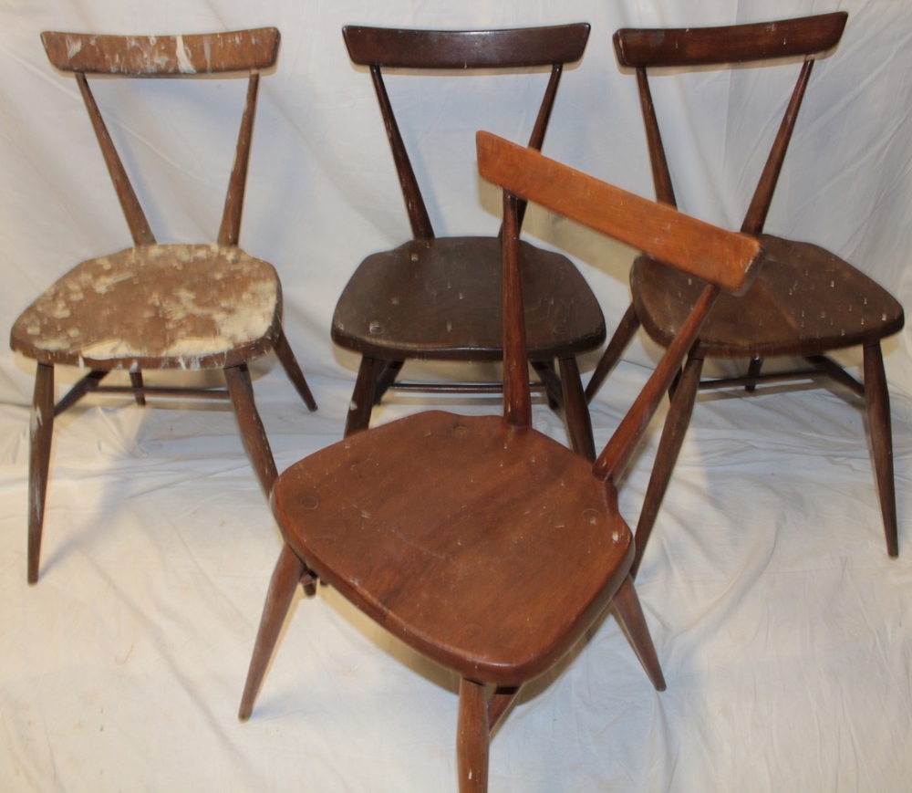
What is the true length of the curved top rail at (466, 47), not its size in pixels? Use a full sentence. The longest side of the curved top rail at (466, 47) is approximately 0.35 m.
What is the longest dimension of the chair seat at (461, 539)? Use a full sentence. The object referred to as the chair seat at (461, 539) is roughly 0.41 m long.
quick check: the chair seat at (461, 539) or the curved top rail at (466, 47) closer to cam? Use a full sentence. Comparing the chair seat at (461, 539) and the curved top rail at (466, 47), the smaller distance from the camera belongs to the chair seat.
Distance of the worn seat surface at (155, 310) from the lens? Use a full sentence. The z-distance from the camera to the worn seat surface at (155, 310) is 1.69 m.
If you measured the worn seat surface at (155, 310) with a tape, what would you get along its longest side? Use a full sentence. Taking its longest dimension, the worn seat surface at (155, 310) measures about 0.38 m.
